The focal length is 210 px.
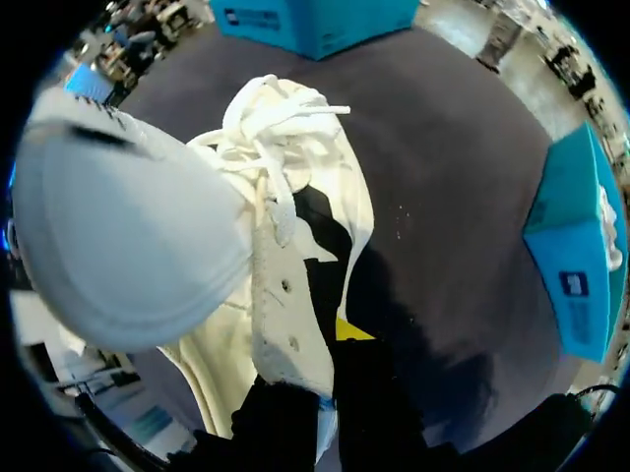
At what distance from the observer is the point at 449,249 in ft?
0.672

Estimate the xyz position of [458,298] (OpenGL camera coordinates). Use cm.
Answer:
(14.9, -6.6, -19.9)

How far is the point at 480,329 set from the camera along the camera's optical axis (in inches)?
7.55

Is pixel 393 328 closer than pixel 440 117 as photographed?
Yes

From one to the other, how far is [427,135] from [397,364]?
28.1 cm

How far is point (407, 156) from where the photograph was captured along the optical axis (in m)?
0.217

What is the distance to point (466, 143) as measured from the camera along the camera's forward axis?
216mm

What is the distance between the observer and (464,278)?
200 millimetres

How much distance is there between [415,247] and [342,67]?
28.6cm

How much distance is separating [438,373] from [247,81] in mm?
503

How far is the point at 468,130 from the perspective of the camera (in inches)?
8.56

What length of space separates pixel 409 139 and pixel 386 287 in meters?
0.179

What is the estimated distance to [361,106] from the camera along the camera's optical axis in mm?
227

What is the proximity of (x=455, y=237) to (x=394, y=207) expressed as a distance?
0.081 metres

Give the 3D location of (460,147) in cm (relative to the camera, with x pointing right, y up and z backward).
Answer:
(17.5, 12.5, -21.5)

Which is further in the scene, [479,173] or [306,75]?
[306,75]

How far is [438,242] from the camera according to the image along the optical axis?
0.206m

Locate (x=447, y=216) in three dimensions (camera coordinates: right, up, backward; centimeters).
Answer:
(13.6, 2.8, -20.8)

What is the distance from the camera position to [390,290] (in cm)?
20.5

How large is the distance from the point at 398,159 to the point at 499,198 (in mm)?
156
